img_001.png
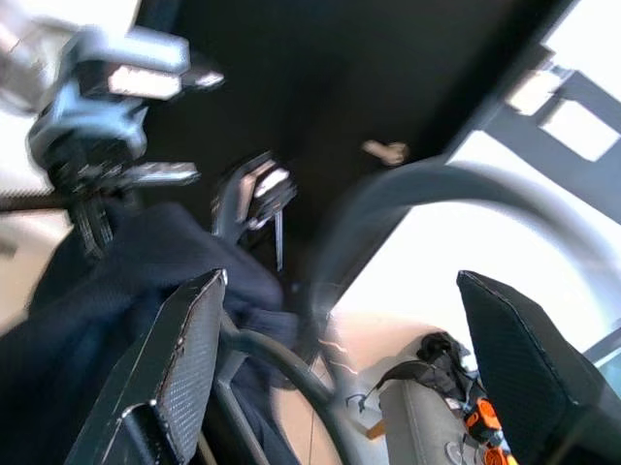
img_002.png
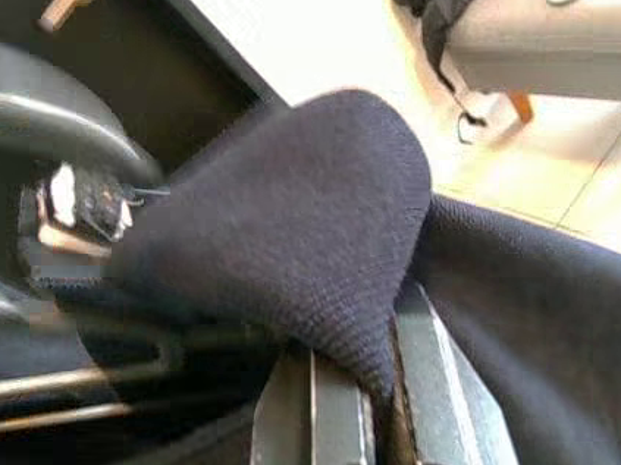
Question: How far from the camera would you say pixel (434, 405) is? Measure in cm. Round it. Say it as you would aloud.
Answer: Seven centimetres.

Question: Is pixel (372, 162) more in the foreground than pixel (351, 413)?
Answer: No.

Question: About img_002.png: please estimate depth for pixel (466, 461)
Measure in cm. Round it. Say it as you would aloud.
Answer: Seven centimetres.

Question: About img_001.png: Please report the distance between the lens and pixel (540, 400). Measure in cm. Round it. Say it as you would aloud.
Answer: Seven centimetres.

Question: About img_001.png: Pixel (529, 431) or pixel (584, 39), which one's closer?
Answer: Pixel (529, 431).

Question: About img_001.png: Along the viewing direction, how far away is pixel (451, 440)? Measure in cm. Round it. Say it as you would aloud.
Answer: One hundred centimetres.

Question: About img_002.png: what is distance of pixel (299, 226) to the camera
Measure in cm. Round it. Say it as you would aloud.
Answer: Eight centimetres.

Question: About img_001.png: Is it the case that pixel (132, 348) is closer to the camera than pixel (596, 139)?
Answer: Yes.

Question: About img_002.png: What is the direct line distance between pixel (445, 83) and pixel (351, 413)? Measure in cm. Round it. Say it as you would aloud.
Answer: One hundred nineteen centimetres.

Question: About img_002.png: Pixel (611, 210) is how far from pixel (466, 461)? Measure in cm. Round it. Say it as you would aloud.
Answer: One hundred sixteen centimetres.

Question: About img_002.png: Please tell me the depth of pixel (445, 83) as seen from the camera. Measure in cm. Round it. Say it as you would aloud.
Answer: One hundred eighteen centimetres.

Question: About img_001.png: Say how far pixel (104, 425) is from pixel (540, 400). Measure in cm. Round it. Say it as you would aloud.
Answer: Eight centimetres.

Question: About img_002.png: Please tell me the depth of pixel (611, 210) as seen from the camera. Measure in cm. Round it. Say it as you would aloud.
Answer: One hundred nine centimetres.

